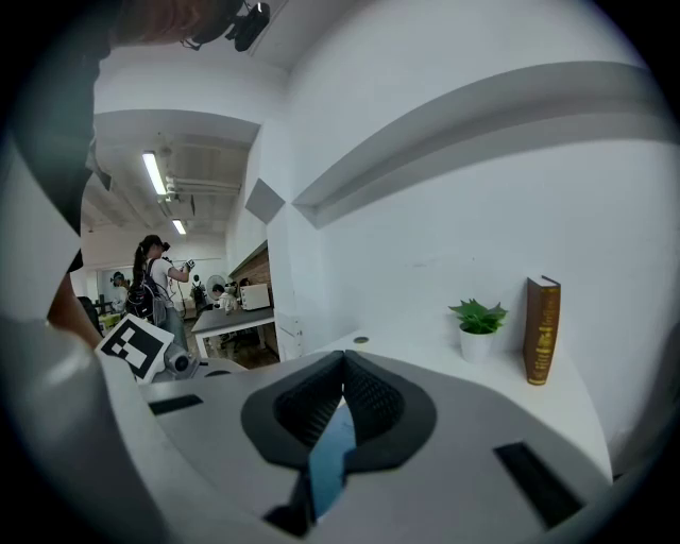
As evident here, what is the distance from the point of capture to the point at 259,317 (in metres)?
1.323

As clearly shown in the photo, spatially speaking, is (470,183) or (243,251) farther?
(243,251)

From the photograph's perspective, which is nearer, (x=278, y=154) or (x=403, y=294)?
(x=403, y=294)

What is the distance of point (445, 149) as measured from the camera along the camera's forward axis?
1.287ft

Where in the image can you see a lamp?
(155, 172)

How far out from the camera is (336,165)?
1.869ft

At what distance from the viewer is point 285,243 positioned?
870 mm

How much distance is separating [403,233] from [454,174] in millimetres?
261

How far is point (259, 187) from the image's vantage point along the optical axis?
2.625ft

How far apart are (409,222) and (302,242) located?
0.584 metres

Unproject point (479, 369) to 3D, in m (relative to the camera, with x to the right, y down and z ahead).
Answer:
(0.359, 0.253, 0.306)

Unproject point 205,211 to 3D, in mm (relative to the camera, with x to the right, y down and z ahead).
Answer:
(-3415, -1524, 3143)

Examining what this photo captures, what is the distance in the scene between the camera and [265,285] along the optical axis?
66.03 inches

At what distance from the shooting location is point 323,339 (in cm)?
90.2

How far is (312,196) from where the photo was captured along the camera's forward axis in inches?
31.88

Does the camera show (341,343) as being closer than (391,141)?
No

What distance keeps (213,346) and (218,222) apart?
358.7 centimetres

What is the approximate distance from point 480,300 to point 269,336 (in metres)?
2.393
